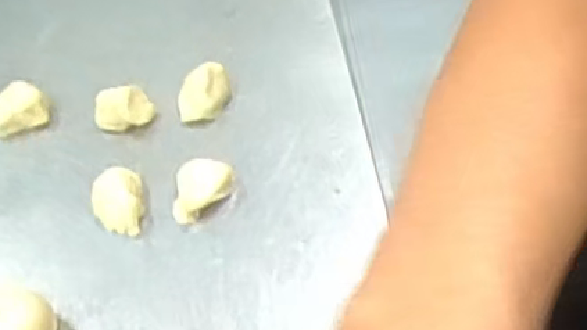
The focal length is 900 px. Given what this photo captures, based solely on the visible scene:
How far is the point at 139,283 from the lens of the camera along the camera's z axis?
1.276 feet

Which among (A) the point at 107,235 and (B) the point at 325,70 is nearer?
(A) the point at 107,235

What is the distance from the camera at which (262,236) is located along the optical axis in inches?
15.90

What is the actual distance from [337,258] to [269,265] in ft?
0.099

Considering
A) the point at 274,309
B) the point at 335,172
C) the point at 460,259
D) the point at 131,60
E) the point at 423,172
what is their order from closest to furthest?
the point at 460,259 → the point at 423,172 → the point at 274,309 → the point at 335,172 → the point at 131,60

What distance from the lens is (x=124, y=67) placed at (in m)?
0.461

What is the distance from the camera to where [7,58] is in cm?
46.4

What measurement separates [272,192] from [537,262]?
0.183 metres

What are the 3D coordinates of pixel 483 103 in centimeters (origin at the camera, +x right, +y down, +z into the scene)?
(6.2, -2.0, 29.3)

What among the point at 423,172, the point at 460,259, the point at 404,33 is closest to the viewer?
the point at 460,259

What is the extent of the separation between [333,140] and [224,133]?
0.173 feet

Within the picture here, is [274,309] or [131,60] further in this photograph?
[131,60]

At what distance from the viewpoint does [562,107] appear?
281 mm

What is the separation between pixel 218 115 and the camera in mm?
435

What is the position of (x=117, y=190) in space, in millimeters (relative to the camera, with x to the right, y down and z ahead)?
(-78, 11, 401)

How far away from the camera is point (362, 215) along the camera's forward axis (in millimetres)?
406

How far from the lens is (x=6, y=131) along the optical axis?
1.423 feet

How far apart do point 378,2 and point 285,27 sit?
148.6 cm

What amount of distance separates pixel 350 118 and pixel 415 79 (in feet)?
4.481

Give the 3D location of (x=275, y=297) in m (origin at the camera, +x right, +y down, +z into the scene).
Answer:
(-0.008, 0.057, 0.386)

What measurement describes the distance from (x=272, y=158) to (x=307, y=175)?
0.060ft

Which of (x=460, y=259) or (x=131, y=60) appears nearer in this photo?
(x=460, y=259)

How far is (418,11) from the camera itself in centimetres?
194.8
